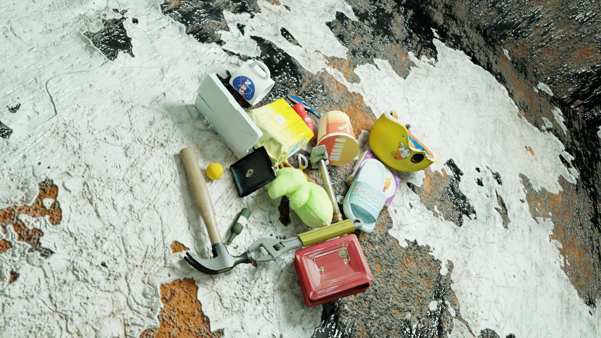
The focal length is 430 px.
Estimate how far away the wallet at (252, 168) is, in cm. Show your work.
Edges: (234, 182), (271, 161)
True size ≈ 10.4 cm
Size in the image = √((271 - 234)² + (182 - 161)²) = 43 px
Distance from the camera = focal length · true size / size in the image = 430 · 10.4 / 43 = 104.0 cm
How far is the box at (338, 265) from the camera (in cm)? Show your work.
Edges: (298, 279), (366, 259)
True size ≈ 16.3 cm
Size in the image = √((366 - 298)² + (279 - 259)²) = 71 px
Distance from the camera = focal length · true size / size in the image = 430 · 16.3 / 71 = 98.7 cm
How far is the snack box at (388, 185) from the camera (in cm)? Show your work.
Edges: (354, 164), (396, 189)
True size ≈ 14.9 cm
Size in the image = √((396 - 354)² + (189 - 164)²) = 49 px
Distance from the camera = focal length · true size / size in the image = 430 · 14.9 / 49 = 130.8 cm
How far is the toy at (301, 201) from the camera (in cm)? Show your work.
Edges: (276, 177), (332, 220)
True size ≈ 17.7 cm
Size in the image = √((332 - 276)² + (220 - 177)²) = 71 px
Distance from the camera = focal length · true size / size in the image = 430 · 17.7 / 71 = 107.2 cm
